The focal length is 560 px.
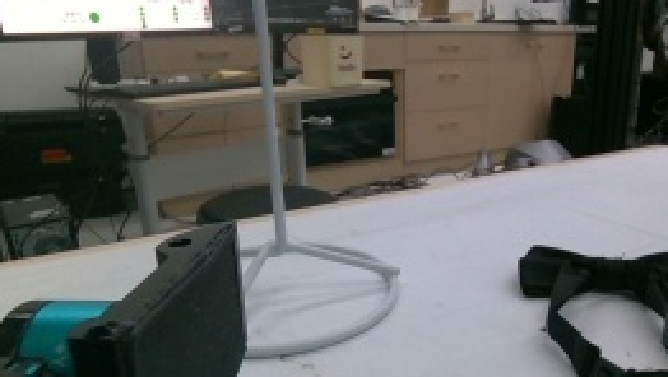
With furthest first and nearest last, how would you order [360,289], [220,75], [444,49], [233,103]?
[444,49] > [220,75] > [233,103] > [360,289]

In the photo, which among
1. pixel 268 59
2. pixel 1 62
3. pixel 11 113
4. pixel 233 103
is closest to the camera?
pixel 268 59

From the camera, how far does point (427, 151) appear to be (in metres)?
3.191

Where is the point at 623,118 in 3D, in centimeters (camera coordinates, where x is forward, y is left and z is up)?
(146.3, -80.2, 19.7)

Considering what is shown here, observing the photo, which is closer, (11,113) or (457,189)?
(457,189)

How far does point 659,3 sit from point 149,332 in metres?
3.958

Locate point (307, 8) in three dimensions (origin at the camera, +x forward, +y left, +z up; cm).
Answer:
(200.5, 8.4, 62.4)

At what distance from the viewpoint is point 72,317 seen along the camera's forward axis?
79 mm

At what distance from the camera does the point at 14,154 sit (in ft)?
8.209

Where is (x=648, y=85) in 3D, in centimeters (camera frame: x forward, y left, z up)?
(354.8, -212.2, 70.2)

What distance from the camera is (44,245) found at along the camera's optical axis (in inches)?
60.20

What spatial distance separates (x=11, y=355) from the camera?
78 mm

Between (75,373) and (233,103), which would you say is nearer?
(75,373)

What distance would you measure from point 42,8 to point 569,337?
5.210 feet

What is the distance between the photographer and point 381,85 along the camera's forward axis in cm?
181.4

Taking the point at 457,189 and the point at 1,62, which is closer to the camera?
the point at 457,189

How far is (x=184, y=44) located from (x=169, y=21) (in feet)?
2.481

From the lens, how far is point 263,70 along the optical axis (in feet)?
0.890

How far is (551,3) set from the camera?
11.748 ft

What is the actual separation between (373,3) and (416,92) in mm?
627

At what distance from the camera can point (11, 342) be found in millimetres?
78

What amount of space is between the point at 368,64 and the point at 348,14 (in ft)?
2.733

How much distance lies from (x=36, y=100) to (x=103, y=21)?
138.9cm
